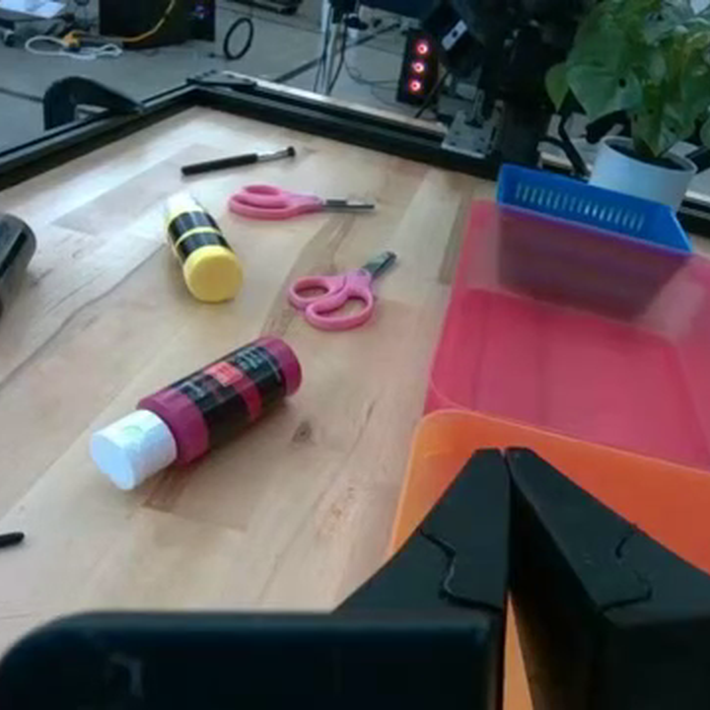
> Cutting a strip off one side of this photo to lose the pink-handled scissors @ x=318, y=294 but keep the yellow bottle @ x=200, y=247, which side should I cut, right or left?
Right
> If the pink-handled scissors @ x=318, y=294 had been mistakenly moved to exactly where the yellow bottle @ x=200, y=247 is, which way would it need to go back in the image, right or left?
Right
